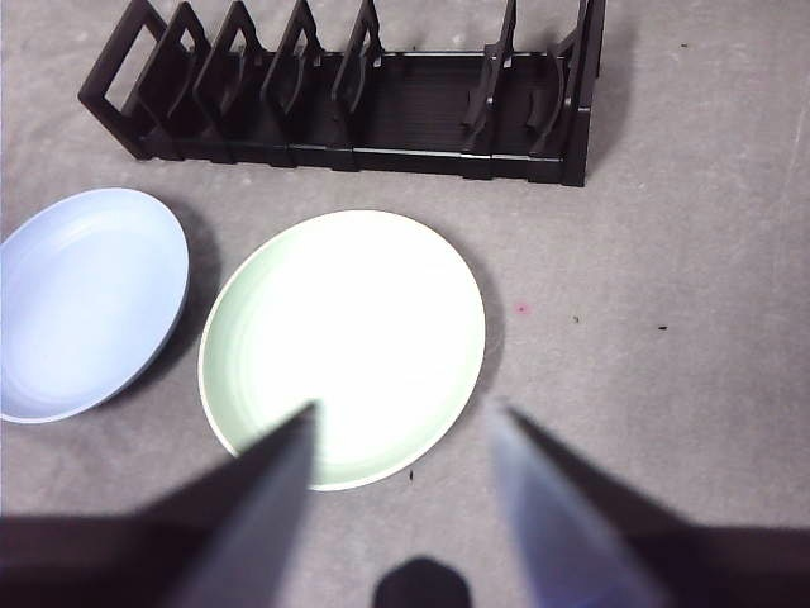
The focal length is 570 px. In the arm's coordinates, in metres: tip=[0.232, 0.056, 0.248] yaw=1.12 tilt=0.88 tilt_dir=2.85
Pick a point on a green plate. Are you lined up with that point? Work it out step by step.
Green plate: pixel (344, 342)
Where the gripper would land if lowered vertically: (485, 534)
Error right in the picture: about -0.092 m
Error up in the picture: about 0.129 m
Picture right, in the arm's axes = (cos(yaw), sin(yaw)) = (cos(1.12), sin(1.12)) = (0.436, 0.900)
Picture up, in the arm's axes = (-sin(yaw), cos(yaw)) = (-0.900, 0.436)
Move = error right * picture right + error up * picture up = -0.092 * (0.436, 0.900) + 0.129 * (-0.900, 0.436) = (-0.156, -0.027) m
Goal = tip + move = (0.232, 0.056) + (-0.156, -0.027) = (0.076, 0.029) m
Length of the move = sqrt((-0.156)^2 + (-0.027)^2) = 0.158 m
Lined up (within 0.02 m)? 0.158 >= 0.02, so no
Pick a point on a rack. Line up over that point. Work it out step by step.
Rack: pixel (342, 94)
Where the gripper would land if lowered vertically: (485, 534)
Error right in the picture: about -0.083 m
Error up in the picture: about 0.295 m
Picture right, in the arm's axes = (cos(yaw), sin(yaw)) = (cos(1.12), sin(1.12)) = (0.436, 0.900)
Picture up, in the arm's axes = (-sin(yaw), cos(yaw)) = (-0.900, 0.436)
Move = error right * picture right + error up * picture up = -0.083 * (0.436, 0.900) + 0.295 * (-0.900, 0.436) = (-0.302, 0.054) m
Goal = tip + move = (0.232, 0.056) + (-0.302, 0.054) = (-0.070, 0.110) m
Length of the move = sqrt((-0.302)^2 + 0.054^2) = 0.307 m
Lined up already (within 0.02 m)? 0.307 >= 0.02, so no
